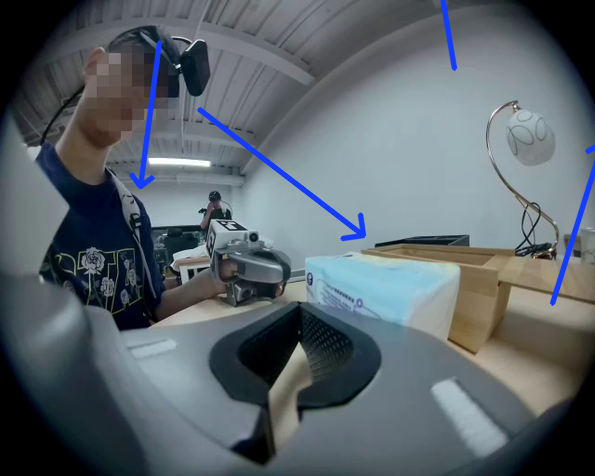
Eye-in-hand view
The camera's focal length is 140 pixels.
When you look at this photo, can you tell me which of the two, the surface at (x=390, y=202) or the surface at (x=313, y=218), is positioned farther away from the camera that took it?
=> surface at (x=313, y=218)
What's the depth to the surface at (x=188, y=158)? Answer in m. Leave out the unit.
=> 1.97
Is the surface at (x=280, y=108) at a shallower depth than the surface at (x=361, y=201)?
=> No
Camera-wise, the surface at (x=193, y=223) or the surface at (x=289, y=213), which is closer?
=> surface at (x=289, y=213)
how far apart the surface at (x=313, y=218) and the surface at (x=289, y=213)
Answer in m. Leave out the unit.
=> 0.45
